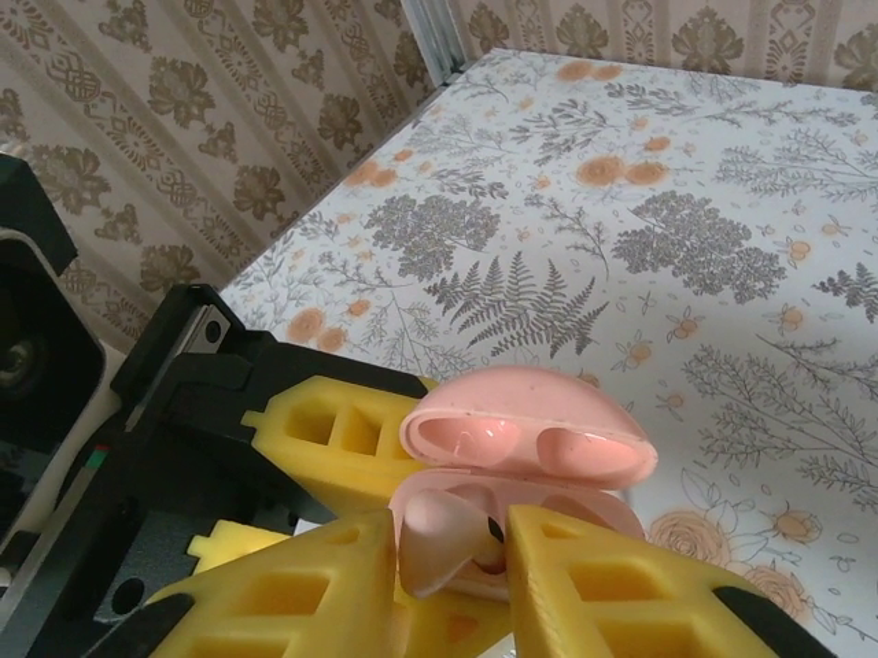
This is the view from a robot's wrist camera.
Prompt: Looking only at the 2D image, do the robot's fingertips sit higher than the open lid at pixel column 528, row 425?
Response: no

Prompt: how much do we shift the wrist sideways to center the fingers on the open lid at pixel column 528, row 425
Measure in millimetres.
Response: right: 14 mm

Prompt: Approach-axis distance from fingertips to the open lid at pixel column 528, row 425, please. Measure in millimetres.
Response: 9 mm

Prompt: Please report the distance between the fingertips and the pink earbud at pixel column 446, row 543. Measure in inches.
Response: 0.3 in

